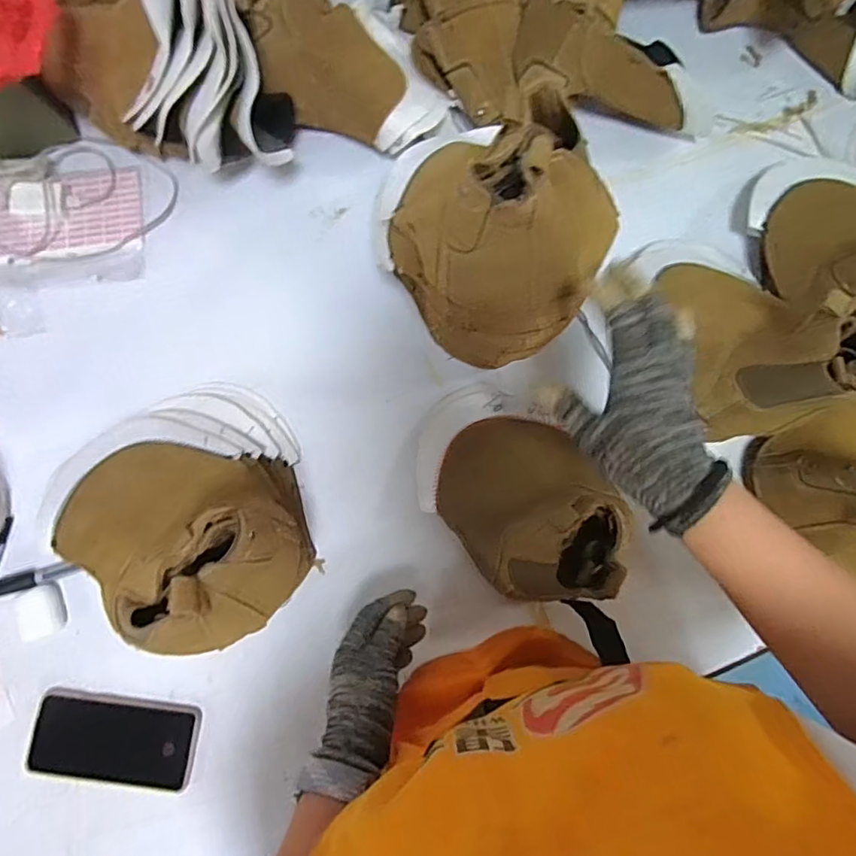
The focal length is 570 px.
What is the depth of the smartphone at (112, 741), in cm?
58.3
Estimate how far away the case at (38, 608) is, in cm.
60.6
